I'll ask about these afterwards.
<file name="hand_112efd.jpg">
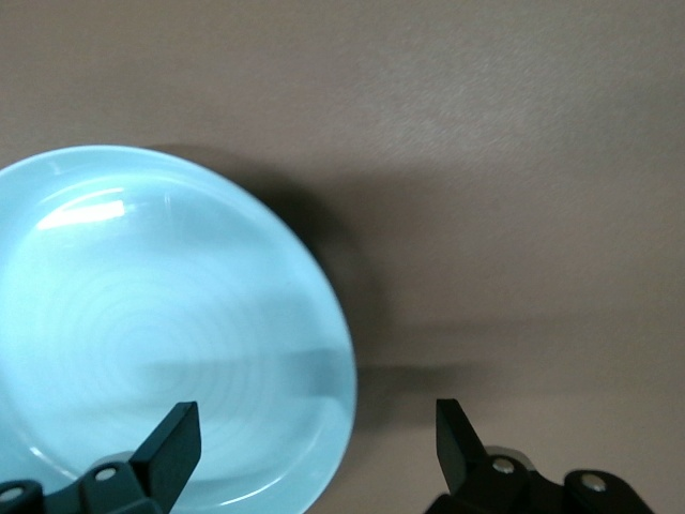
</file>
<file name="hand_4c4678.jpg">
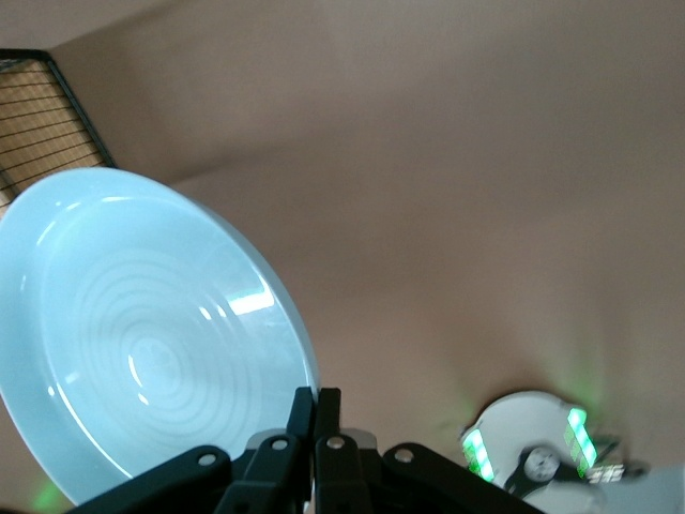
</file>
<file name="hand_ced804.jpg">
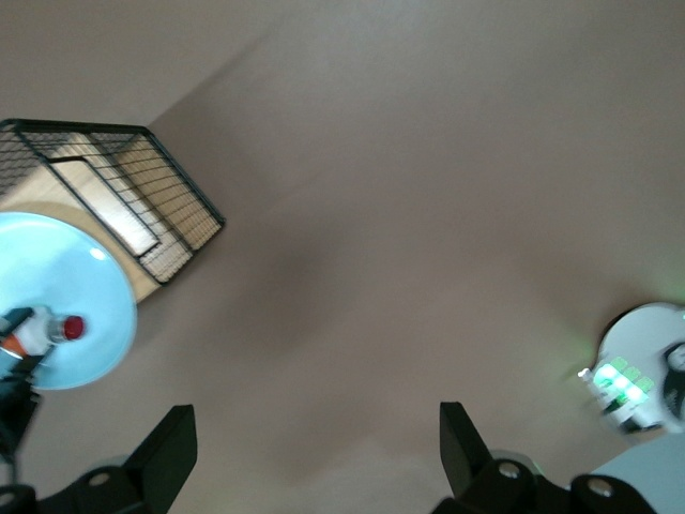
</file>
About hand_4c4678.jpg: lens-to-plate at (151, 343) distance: 184 mm
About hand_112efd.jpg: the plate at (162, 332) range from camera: 181 mm
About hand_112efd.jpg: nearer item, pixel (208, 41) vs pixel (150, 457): pixel (150, 457)
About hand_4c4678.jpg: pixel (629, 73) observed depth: 417 mm
